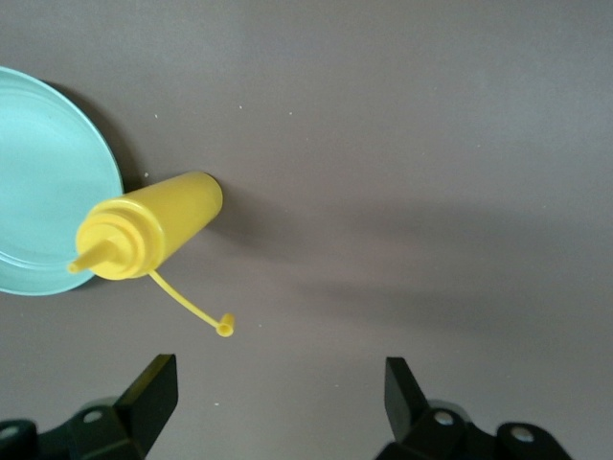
Q1. If we cropped this photo down to only its left half, would the mint-green plate near <58, 167> still be in it?
A1. yes

Q2. If the image were mirrored left to right before planning, on which side, left or right, would the yellow squeeze bottle near <130, 232> appear?
A2. right

